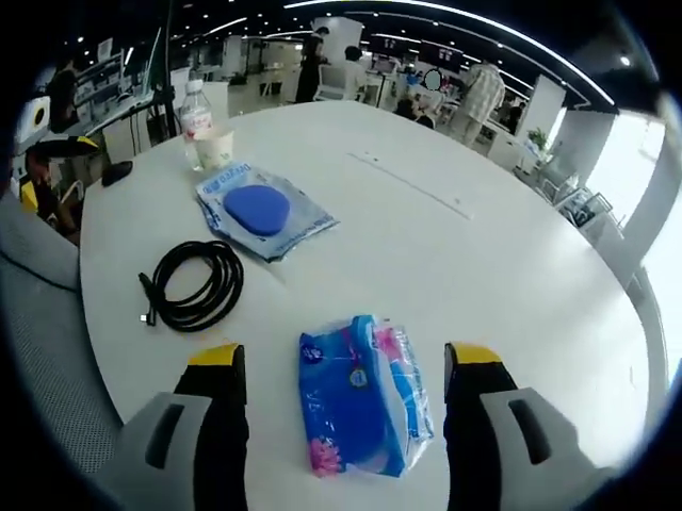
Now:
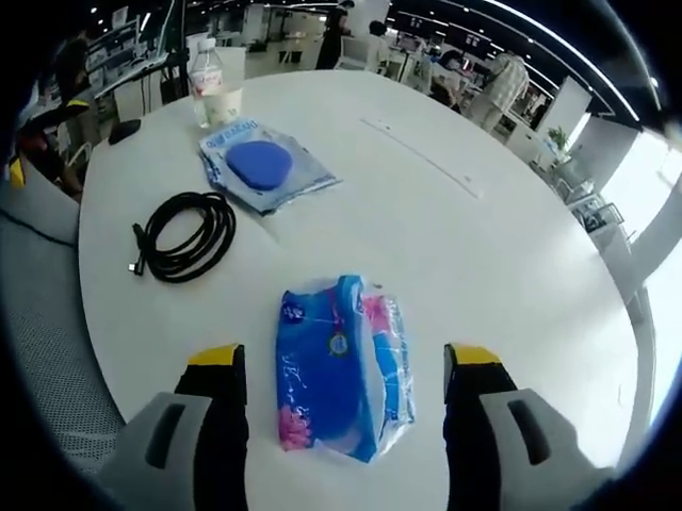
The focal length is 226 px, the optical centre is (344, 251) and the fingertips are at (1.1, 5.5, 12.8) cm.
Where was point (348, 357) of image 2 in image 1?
[369, 388]
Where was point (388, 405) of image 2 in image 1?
[409, 425]
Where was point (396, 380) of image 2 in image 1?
[413, 402]
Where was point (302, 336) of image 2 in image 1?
[322, 375]
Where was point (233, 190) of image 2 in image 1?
[236, 237]
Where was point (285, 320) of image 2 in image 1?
[305, 361]
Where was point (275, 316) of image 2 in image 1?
[295, 358]
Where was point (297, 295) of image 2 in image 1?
[314, 336]
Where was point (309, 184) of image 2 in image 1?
[310, 227]
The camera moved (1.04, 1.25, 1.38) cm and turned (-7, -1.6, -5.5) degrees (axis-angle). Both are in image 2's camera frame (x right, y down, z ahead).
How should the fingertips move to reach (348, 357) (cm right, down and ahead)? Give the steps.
Same point in image 1: (369, 388)
Lens distortion: too large to triangulate
Depth: about 13.4 cm
Right of the camera: about 0.3 cm
Down from the camera: about 6.8 cm
From the fingertips = (right, down, depth) - fingertips = (0.3, 6.8, 13.4) - (1.1, 5.5, 12.8) = (-0.8, 1.3, 0.6) cm
Between the fingers? maybe
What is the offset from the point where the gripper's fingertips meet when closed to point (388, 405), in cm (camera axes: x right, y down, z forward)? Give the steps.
Same point in image 1: (409, 425)
Lens distortion: too large to triangulate
Depth: about 13.8 cm
Right of the camera: about 3.3 cm
Down from the camera: about 11.5 cm
From the fingertips = (right, down, depth) - fingertips = (3.3, 11.5, 13.8) - (1.1, 5.5, 12.8) = (2.2, 6.0, 1.0) cm
Between the fingers? no
